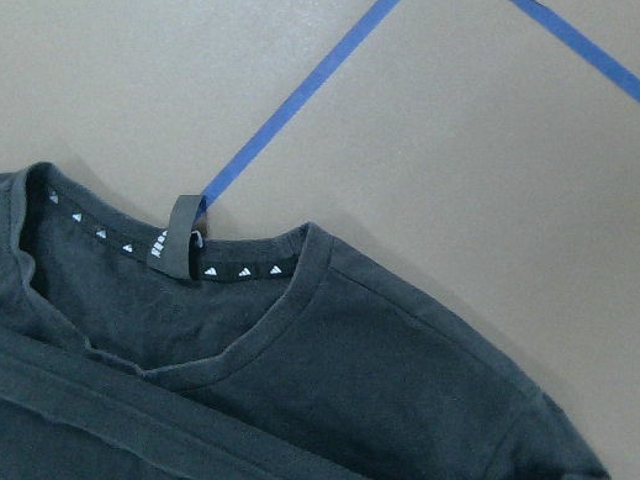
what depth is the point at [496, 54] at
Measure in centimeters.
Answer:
31.8 cm
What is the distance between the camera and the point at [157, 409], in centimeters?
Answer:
29.8 cm
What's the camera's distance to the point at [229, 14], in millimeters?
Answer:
354 mm
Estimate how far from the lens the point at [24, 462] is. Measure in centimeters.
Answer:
31.6 cm
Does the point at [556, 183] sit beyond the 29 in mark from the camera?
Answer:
No
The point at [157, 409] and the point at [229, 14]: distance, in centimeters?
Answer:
23.6 cm
